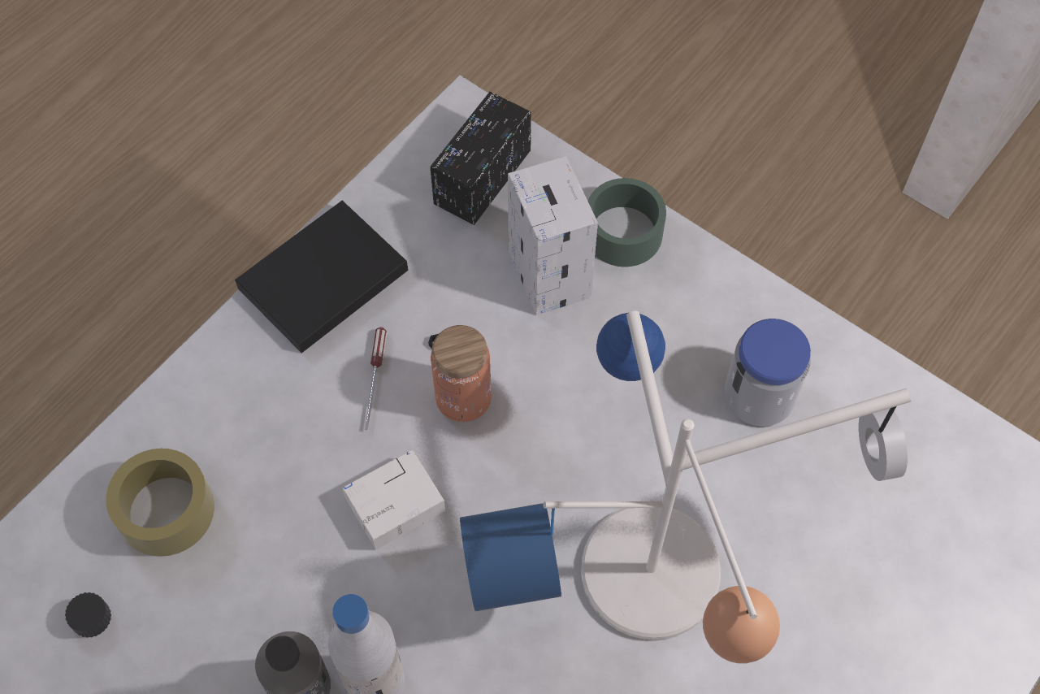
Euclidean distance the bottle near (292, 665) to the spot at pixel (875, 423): 0.6 m.
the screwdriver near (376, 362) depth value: 1.5 m.
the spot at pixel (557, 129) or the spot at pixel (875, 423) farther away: The spot at pixel (557, 129).
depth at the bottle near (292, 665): 1.3 m.
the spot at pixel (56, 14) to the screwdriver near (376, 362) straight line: 1.7 m.
